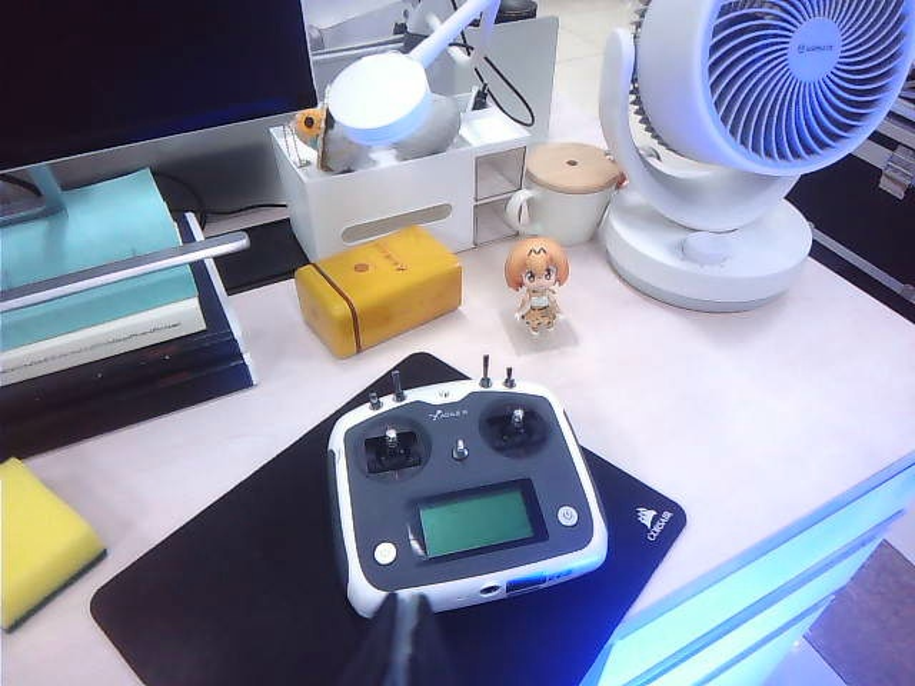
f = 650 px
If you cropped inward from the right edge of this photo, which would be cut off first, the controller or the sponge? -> the controller
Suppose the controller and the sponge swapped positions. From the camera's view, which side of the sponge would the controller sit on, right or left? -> left
